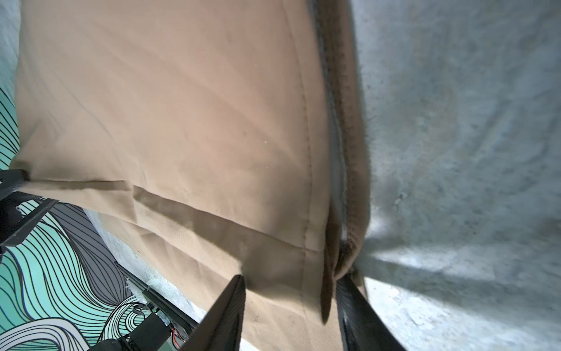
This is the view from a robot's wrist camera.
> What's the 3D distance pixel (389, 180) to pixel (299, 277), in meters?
0.058
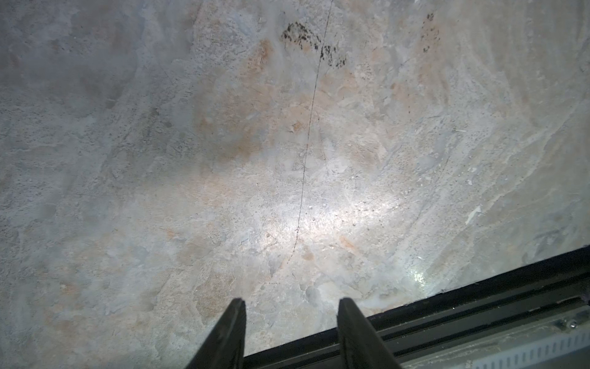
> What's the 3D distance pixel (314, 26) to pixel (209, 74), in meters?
0.094
